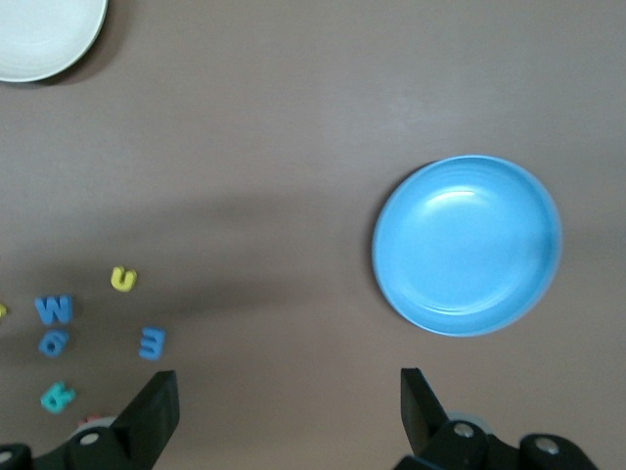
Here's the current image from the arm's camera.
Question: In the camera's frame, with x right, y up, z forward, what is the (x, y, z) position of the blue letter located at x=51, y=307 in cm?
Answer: (-30.4, -8.2, 43.2)

